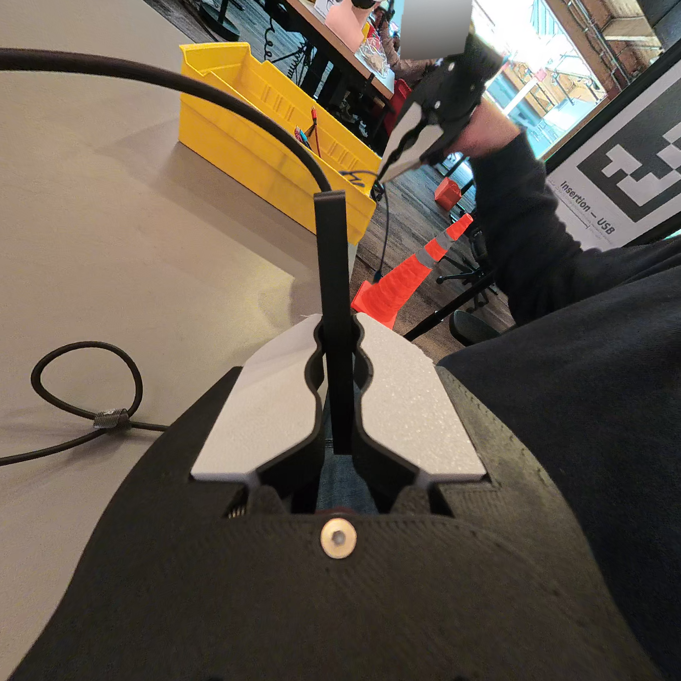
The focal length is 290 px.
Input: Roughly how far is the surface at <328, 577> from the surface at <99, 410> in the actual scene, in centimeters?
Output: It's about 22 cm.
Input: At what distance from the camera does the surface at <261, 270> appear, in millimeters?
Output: The depth is 353 mm.
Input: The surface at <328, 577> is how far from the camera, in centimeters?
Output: 4 cm, roughly.
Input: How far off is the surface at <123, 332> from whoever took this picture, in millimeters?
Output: Around 227 mm.
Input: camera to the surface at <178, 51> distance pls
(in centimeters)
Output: Its depth is about 53 cm.
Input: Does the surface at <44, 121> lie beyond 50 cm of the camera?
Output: No.
